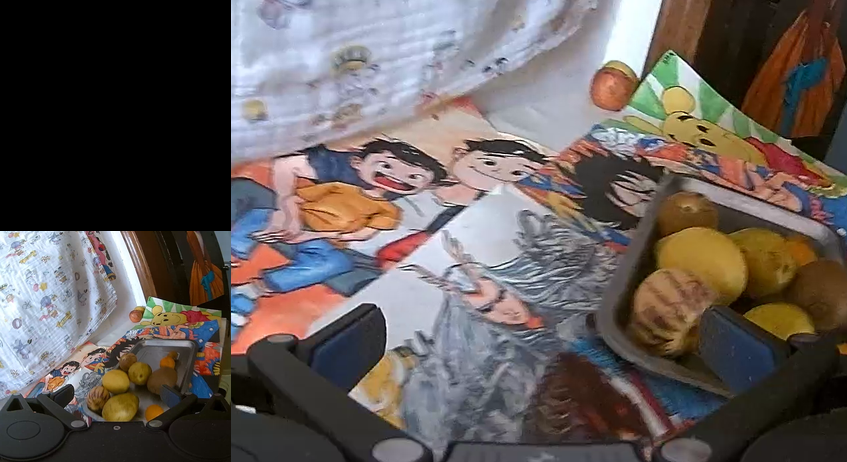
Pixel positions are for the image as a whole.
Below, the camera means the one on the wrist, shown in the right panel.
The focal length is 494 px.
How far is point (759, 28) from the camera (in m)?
0.945
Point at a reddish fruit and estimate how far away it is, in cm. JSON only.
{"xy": [613, 83], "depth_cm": 68.9}
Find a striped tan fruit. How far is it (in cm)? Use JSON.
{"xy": [665, 313], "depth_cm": 25.6}
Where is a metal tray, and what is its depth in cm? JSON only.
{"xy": [751, 195], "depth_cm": 49.8}
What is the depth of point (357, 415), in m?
0.067
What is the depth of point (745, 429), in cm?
6.2
